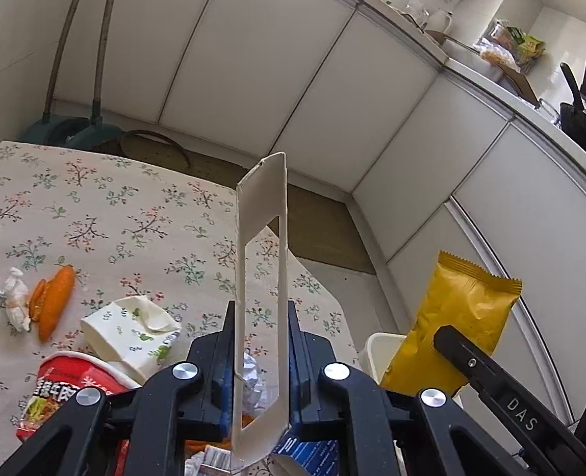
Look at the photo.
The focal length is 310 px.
> Say the depth of the point at 55,217. (in m)
0.314 metres.
> Of the point at 84,44 and the point at 135,446, is the latter farther from the camera? Return a boolean.
False
> I'm trying to tell which is farther from the camera, the point at 511,139 or the point at 524,341.
The point at 511,139.
> how far between the point at 524,341 and the point at 490,157
(in m)
0.512 metres.
> Can you tell how far the point at 490,157 is from the camera, in m?
0.768 metres.
